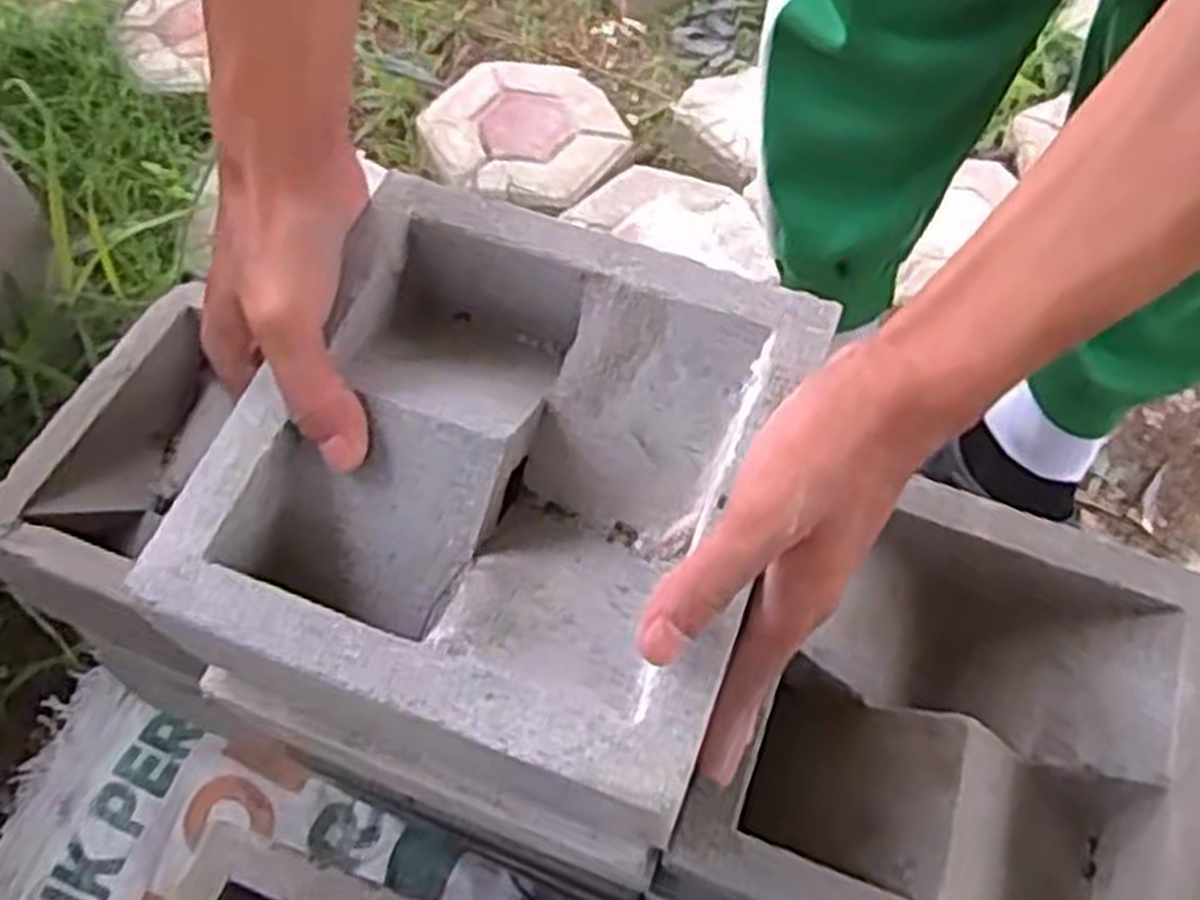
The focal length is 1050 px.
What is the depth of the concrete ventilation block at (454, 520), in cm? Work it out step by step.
Edge pixels: (181, 432), (741, 621)
Physical size ≈ 22.7 cm
Size in pixels = √((741 − 181)² + (621 − 432)²) = 591 px
Distance = focal length × physical size ÷ size in pixels = 1050 × 22.7 ÷ 591 = 40.3 cm
